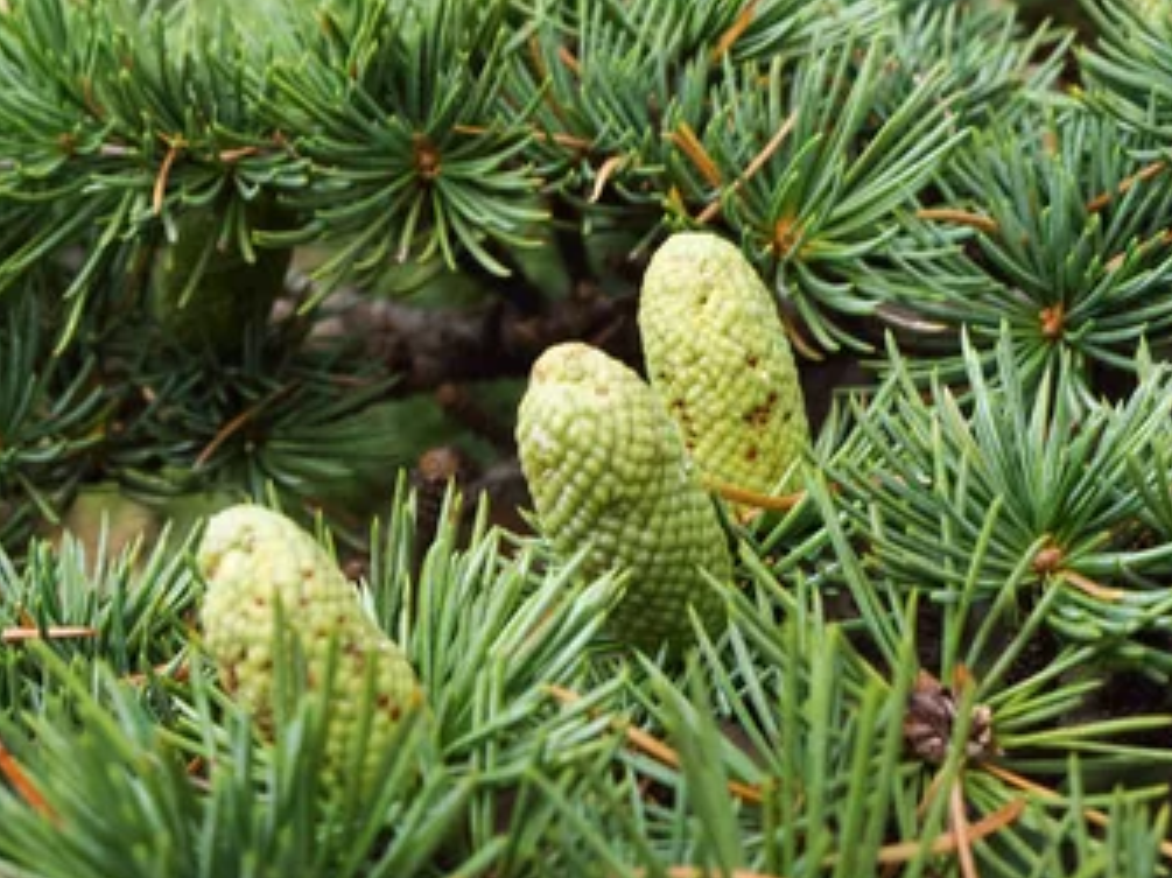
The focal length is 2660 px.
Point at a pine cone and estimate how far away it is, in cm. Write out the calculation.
Position in the image: (620, 487)
Edges: (551, 348), (690, 634)
Span in the image = sqrt((690 - 551)^2 + (634 - 348)^2) = 318 px
True span ≈ 6.3 cm
Depth = focal length * true span / span in the image = 2660 * 6.3 / 318 = 52.7 cm
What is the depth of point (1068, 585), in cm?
52.4
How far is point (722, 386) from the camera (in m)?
0.569
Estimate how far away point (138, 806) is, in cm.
45.3
